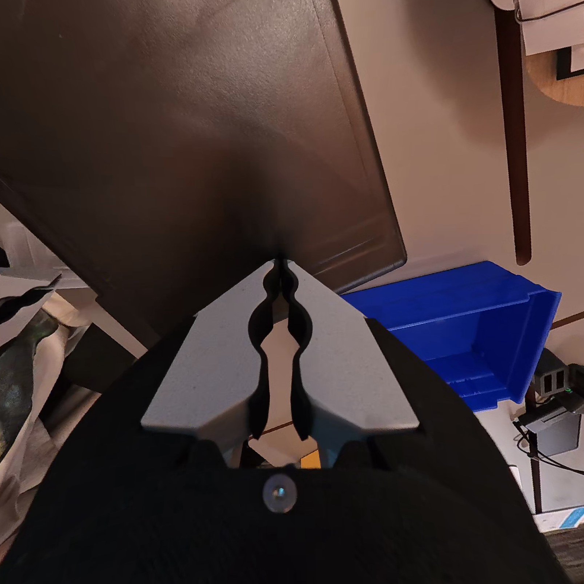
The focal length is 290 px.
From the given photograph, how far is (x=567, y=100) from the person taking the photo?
0.23m

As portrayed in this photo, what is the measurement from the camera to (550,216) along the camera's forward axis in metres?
0.40

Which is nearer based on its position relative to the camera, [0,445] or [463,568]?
[463,568]

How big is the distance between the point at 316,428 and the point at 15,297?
27.4cm

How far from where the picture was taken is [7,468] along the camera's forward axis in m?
0.37

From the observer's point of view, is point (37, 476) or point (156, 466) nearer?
point (156, 466)

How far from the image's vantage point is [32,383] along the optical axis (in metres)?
0.42

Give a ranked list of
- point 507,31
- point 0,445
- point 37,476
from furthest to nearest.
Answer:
point 37,476
point 0,445
point 507,31

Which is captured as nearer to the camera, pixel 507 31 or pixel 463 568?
pixel 463 568

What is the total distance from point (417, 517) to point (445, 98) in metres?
0.38

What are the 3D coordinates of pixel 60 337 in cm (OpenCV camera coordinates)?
(-40.2, 7.8, 49.1)

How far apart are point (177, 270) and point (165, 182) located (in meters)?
0.04

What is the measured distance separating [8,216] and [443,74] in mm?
497

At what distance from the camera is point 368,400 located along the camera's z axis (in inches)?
2.78

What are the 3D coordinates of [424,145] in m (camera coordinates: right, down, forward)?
(0.146, -0.165, 0.334)

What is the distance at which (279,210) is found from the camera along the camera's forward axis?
14.0 centimetres

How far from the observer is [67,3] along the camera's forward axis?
9.1 cm

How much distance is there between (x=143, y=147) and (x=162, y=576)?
0.434 ft

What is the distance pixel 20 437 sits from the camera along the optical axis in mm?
386

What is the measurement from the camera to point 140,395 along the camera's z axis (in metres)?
0.07

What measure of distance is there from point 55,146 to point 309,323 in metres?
0.12

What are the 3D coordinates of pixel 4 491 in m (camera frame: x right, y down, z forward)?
(-0.385, 0.265, 0.378)

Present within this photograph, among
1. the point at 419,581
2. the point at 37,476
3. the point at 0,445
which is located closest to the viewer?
the point at 419,581
